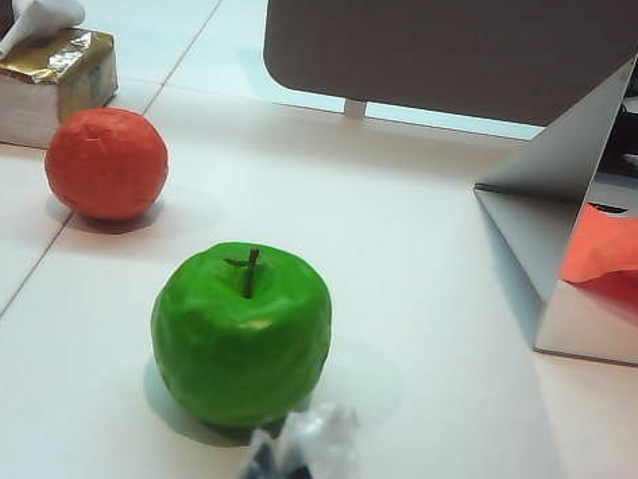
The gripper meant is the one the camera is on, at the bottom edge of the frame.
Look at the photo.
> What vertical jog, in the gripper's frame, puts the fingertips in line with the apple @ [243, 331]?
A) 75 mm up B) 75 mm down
B) 75 mm down
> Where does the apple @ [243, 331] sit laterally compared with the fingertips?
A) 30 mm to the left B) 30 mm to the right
A) 30 mm to the left
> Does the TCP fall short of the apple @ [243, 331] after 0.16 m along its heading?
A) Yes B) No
B) No
